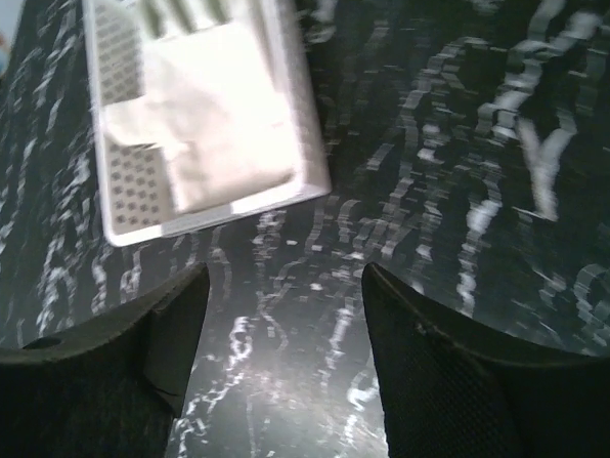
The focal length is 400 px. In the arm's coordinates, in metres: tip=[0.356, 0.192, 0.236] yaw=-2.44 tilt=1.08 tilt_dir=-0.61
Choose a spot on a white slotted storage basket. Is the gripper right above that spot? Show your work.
White slotted storage basket: pixel (133, 183)
Going straight down, the gripper lands at: (400, 276)
Error right in the picture ≈ -0.250 m
Error up in the picture ≈ 0.092 m
Picture right, in the arm's axes = (cos(yaw), sin(yaw)) = (cos(-2.44), sin(-2.44)) = (-0.764, -0.645)
Picture up, in the arm's axes = (-sin(yaw), cos(yaw)) = (0.645, -0.764)
Move = error right × picture right + error up × picture up = -0.250 × (-0.764, -0.645) + 0.092 × (0.645, -0.764) = (0.250, 0.091) m
Goal = tip + move = (0.356, 0.192) + (0.250, 0.091) = (0.606, 0.283) m
Distance to move = √(0.250² + 0.091²) = 0.266 m
Lined up (within 0.02 m)? 0.266 ≥ 0.02, so no
